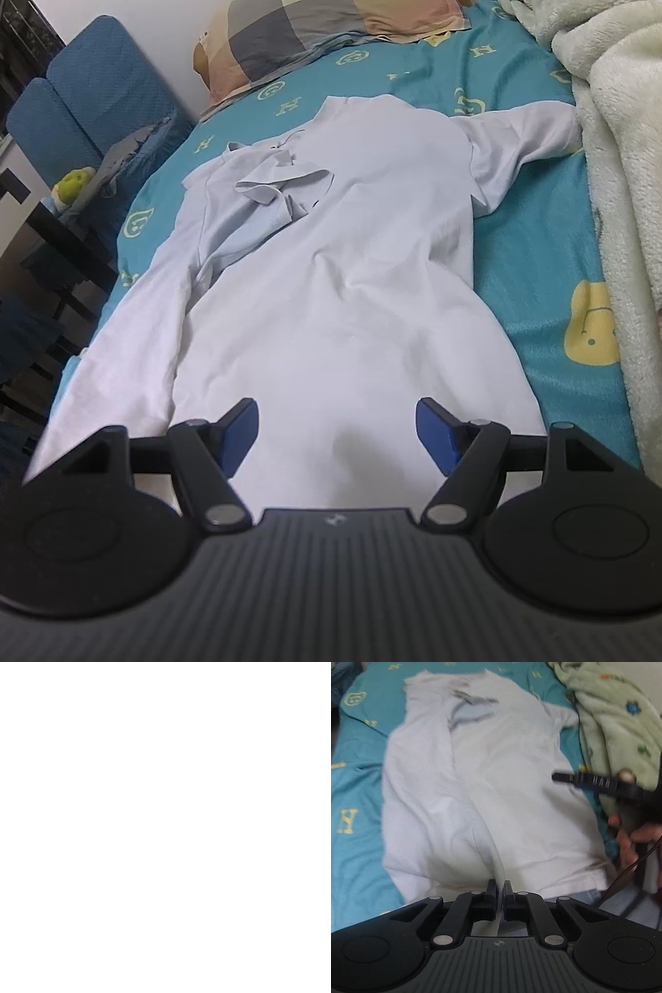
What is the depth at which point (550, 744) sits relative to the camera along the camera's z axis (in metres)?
0.386

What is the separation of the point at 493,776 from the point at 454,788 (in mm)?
79

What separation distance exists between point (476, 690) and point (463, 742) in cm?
21.1

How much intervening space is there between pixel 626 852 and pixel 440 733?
0.372 m

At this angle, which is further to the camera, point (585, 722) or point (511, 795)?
point (585, 722)

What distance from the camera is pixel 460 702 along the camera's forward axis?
0.332 meters

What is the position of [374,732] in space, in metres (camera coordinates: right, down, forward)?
(-0.270, -0.217, 0.319)

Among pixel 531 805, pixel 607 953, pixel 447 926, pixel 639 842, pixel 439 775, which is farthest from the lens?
pixel 531 805

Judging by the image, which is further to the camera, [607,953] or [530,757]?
[530,757]

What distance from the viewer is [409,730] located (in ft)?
1.015

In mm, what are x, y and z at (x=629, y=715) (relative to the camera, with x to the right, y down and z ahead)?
(347, -306, 345)

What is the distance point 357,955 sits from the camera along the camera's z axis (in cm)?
3.9

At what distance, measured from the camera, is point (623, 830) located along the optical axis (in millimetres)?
231

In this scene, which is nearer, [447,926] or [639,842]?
[447,926]

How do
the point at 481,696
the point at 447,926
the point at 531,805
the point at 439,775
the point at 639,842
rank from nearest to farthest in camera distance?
the point at 447,926
the point at 639,842
the point at 439,775
the point at 531,805
the point at 481,696

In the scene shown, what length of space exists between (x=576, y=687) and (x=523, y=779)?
1.554 ft

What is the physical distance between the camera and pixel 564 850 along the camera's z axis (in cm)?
31.6

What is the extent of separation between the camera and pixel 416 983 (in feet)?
0.114

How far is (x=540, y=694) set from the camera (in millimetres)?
542

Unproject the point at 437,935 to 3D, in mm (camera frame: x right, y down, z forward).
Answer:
(-22, 40, 60)

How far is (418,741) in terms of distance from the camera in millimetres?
303

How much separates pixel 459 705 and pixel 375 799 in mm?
253

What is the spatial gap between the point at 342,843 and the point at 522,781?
1.108 feet
